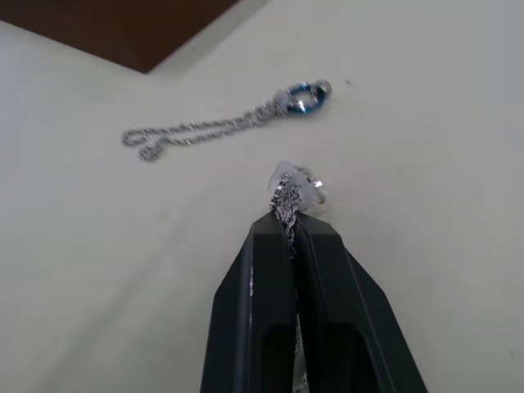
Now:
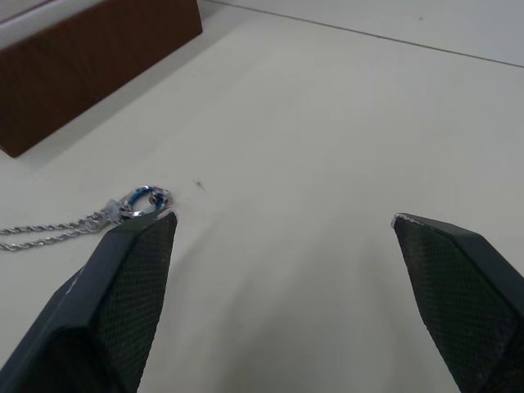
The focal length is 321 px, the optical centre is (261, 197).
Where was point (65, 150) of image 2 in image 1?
[194, 64]
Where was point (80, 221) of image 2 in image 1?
[246, 114]
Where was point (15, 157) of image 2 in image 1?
[145, 73]
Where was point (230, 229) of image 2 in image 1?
[401, 112]
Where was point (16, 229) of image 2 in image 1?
[182, 127]
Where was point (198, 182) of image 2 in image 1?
[349, 82]
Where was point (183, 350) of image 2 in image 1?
[405, 200]
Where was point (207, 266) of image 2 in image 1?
[393, 140]
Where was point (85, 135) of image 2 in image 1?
[209, 51]
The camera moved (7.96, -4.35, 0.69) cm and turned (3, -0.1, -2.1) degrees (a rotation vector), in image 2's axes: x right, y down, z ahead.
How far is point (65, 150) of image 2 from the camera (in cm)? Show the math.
Same point in image 1: (194, 64)
Lens distortion: small
Corrected for the turn = (194, 64) rotated by (-3, 0.1, 2.1) degrees = (200, 81)
Parallax in x = 200 - 65 = 135 px
Pixels from centre = 200 - 261 = -61 px
Depth = (focal length × move right - pixels from centre × move ahead) / parallax = (321 × 7.96 - (-61) × 0.69) / 135 = (2555.16 - (-42.09)) / 135 = 2597.25 / 135 = 19.2 cm
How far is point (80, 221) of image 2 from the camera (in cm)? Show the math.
Same point in image 1: (246, 114)
Lens distortion: small
Corrected for the turn = (246, 114) rotated by (-3, 0.1, 2.1) degrees = (249, 131)
Parallax in x = 249 - 80 = 169 px
Pixels from centre = 249 - 261 = -12 px
Depth = (focal length × move right - pixels from centre × move ahead) / parallax = (321 × 7.96 - (-12) × 0.69) / 169 = (2555.16 - (-8.28)) / 169 = 2563.44 / 169 = 15.2 cm
